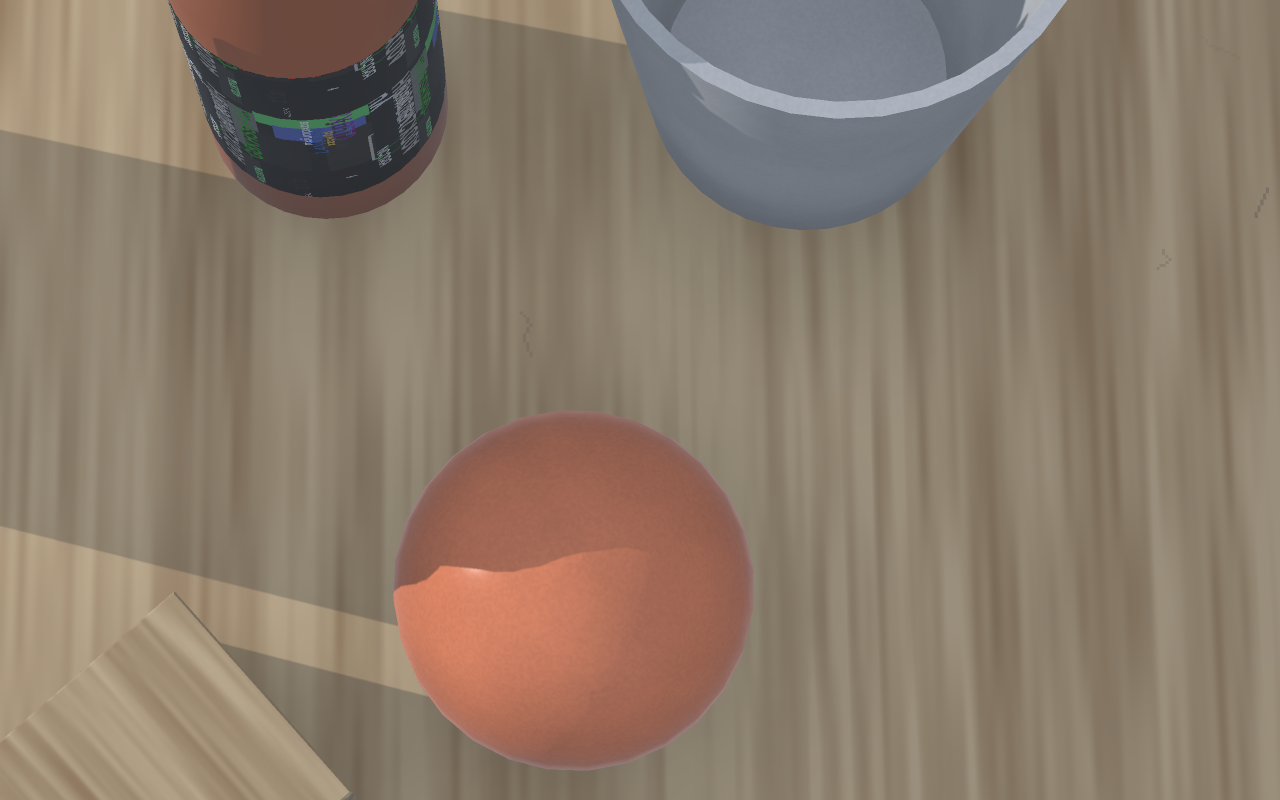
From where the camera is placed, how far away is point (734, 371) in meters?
0.72

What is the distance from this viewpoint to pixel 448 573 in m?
0.65

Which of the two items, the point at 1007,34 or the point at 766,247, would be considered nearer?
the point at 1007,34

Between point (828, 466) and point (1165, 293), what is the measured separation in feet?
0.25

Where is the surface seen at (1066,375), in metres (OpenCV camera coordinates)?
(0.084, -0.005, 0.718)

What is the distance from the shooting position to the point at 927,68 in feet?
2.39

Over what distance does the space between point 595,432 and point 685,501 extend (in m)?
0.02

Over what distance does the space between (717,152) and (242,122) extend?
8.8cm

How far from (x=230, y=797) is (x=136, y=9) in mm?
176

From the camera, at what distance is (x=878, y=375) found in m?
0.72

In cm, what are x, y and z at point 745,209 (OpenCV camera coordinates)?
(2.1, -3.8, 71.5)

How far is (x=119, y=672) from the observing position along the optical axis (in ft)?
2.14

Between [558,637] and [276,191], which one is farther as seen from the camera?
[276,191]

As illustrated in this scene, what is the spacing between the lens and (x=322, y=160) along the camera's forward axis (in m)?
0.69

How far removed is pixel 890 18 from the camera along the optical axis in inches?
28.80

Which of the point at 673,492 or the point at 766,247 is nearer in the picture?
the point at 673,492

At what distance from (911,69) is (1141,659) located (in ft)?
0.41

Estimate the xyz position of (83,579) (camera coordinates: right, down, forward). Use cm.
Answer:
(-10.8, 3.5, 70.6)

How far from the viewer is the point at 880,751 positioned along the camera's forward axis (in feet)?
2.30

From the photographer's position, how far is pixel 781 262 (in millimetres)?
723

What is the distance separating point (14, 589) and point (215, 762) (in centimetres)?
7.8
